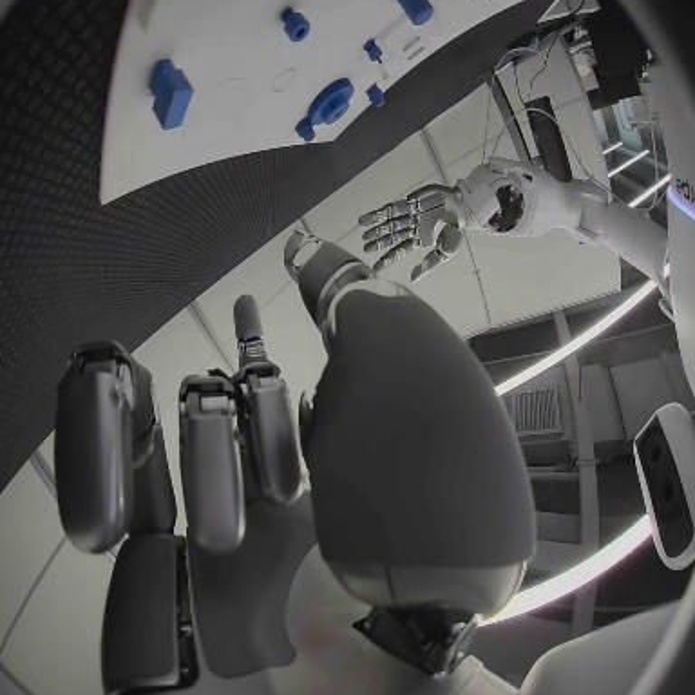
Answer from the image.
depth order point (223, 136) vs the gear near (332, 100) - farther	The gear near (332, 100)
depth order point (471, 295) vs point (342, 85) - farther	Point (471, 295)
depth order point (250, 190) vs point (133, 294) - farther	Point (250, 190)
